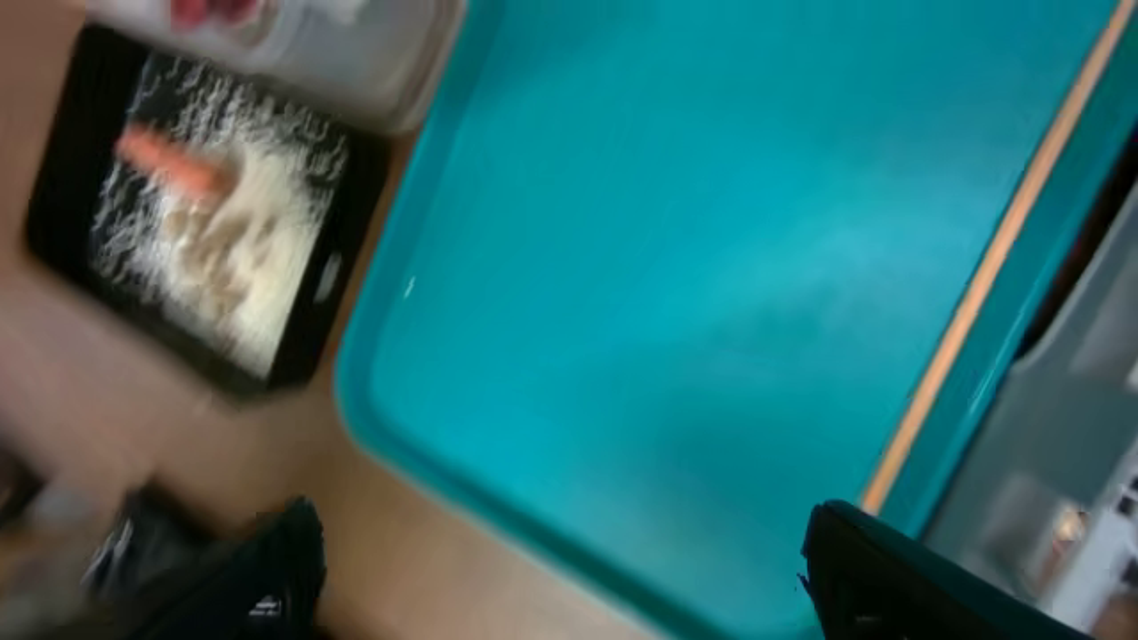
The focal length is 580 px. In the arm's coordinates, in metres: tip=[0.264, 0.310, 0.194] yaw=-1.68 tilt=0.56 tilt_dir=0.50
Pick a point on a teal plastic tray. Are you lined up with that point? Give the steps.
Teal plastic tray: at (713, 178)
Going straight down, the gripper lands at: (703, 397)
Error right in the image ≈ 0.004 m
Error up in the image ≈ 0.106 m
Image right, in the arm's axes = (cos(yaw), sin(yaw)) = (cos(-1.68), sin(-1.68)) = (-0.109, -0.994)
Image up, in the arm's axes = (-sin(yaw), cos(yaw)) = (0.994, -0.109)
Move = error right × image right + error up × image up = 0.004 × (-0.109, -0.994) + 0.106 × (0.994, -0.109) = (0.105, -0.016) m
Target = tip + move = (0.264, 0.310) + (0.105, -0.016) = (0.369, 0.294) m
Distance to move = √(0.105² + (-0.016)²) = 0.106 m
Lined up (within 0.02 m)? 0.106 ≥ 0.02, so no
